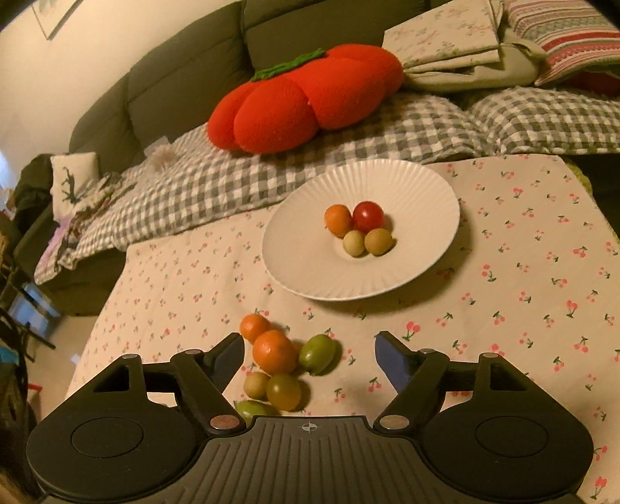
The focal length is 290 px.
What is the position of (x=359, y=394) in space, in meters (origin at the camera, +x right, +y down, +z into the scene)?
(0.038, 0.099, 0.212)

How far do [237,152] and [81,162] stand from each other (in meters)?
1.052

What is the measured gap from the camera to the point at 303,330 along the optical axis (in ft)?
0.899

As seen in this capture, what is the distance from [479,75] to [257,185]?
435mm

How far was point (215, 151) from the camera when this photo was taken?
53.0 cm

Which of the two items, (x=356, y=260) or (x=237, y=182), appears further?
(x=237, y=182)

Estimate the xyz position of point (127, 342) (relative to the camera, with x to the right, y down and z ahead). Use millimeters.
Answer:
(-280, 112, 367)

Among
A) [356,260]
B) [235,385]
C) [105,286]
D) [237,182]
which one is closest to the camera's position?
[235,385]

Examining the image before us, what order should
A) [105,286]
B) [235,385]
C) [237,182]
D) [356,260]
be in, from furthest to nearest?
1. [105,286]
2. [237,182]
3. [356,260]
4. [235,385]

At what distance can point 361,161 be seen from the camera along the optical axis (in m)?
0.353

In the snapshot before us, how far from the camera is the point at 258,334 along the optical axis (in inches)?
10.28

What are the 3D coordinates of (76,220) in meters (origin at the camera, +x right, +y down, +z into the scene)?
(-0.839, -0.173, 0.773)

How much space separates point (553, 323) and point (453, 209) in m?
0.144

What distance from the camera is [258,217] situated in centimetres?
42.9

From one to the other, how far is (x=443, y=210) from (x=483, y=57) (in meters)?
0.350

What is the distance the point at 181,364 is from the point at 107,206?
1008mm

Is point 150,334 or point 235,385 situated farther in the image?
point 150,334

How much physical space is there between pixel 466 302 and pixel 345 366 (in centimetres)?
11.9

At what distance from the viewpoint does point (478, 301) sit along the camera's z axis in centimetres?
22.1

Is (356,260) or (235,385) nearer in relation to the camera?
(235,385)

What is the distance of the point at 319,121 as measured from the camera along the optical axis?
37.2 cm

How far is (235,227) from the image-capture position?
440 millimetres

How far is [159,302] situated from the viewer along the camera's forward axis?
15.60 inches
